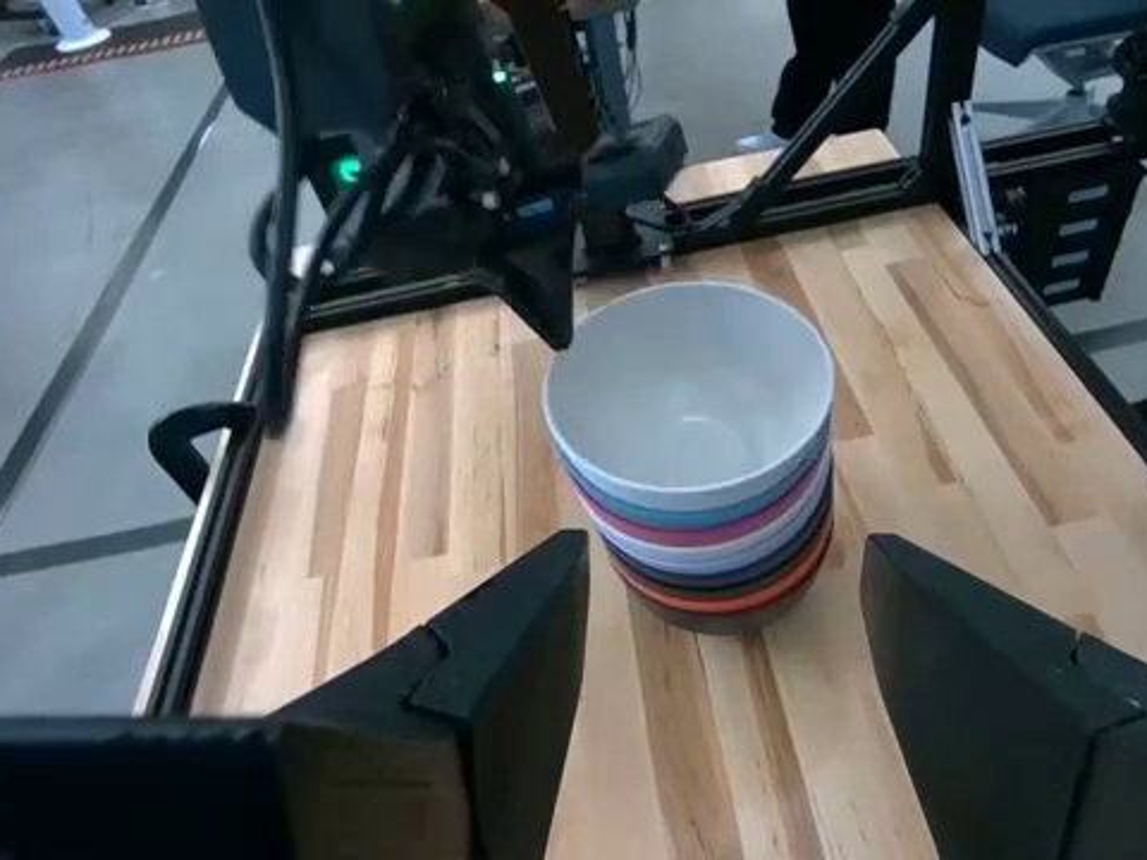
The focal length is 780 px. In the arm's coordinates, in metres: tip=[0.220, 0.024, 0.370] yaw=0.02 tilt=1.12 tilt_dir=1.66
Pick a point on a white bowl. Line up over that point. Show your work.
White bowl: pixel (689, 392)
Where the gripper would land: below the image
Error right in the image ≈ -0.031 m
Error up in the image ≈ 0.287 m
Image right, in the arm's axes = (cos(yaw), sin(yaw)) = (cos(0.02), sin(0.02)) = (1.000, 0.020)
Image up, in the arm's axes = (-sin(yaw), cos(yaw)) = (-0.020, 1.000)
Move = error right × image right + error up × image up = -0.031 × (1.000, 0.020) + 0.287 × (-0.020, 1.000) = (-0.037, 0.286) m
New position = tip + move = (0.220, 0.024) + (-0.037, 0.286) = (0.183, 0.310) m
Distance to move = √((-0.037)² + 0.286²) = 0.288 m
Lined up already (within 0.02 m)? 0.288 ≥ 0.02, so no
